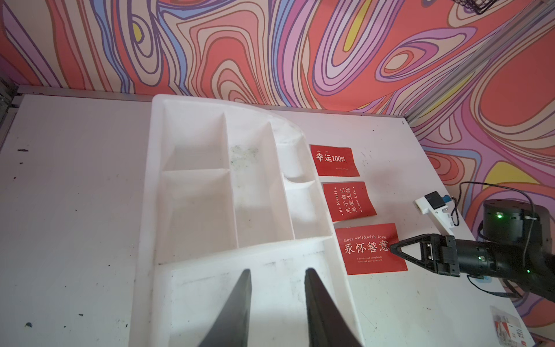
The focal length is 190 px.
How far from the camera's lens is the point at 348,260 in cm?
44.5

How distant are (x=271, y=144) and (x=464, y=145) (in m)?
0.796

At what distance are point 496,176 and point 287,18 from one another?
75.9 cm

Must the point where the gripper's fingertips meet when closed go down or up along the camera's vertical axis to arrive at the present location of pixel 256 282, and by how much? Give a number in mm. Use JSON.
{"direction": "down", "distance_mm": 48}

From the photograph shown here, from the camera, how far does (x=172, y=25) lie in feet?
1.275

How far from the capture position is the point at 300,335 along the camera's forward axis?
177 mm

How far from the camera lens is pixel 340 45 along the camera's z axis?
50.9 cm

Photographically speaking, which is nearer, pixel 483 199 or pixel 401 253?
pixel 401 253

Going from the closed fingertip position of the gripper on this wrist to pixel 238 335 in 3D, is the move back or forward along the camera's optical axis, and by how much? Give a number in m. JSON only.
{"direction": "back", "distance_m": 0.032}

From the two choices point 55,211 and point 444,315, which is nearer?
point 55,211

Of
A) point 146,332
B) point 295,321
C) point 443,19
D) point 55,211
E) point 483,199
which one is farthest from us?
point 483,199

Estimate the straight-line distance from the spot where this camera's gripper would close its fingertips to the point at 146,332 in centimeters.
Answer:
8.0

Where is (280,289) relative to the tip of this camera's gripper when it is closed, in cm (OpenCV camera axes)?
(0.2, 5.7, 9.2)

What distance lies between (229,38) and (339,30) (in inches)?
10.51

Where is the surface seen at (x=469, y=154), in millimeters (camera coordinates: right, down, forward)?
(650, -50, 661)

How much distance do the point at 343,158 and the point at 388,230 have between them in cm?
21.7

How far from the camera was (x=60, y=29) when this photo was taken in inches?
13.99

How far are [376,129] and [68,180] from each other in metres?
0.831

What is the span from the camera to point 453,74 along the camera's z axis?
2.217 ft

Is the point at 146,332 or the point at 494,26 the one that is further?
the point at 494,26

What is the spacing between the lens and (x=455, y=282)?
20.05 inches

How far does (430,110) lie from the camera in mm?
764

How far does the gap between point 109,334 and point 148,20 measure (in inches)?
19.81

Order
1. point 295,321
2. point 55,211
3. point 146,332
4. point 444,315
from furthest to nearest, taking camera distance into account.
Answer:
1. point 444,315
2. point 55,211
3. point 295,321
4. point 146,332

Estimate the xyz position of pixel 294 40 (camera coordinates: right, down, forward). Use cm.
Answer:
(3.8, -29.5, 47.0)

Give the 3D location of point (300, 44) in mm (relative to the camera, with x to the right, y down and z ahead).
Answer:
(55, -293, 481)

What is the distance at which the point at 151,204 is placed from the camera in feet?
0.434
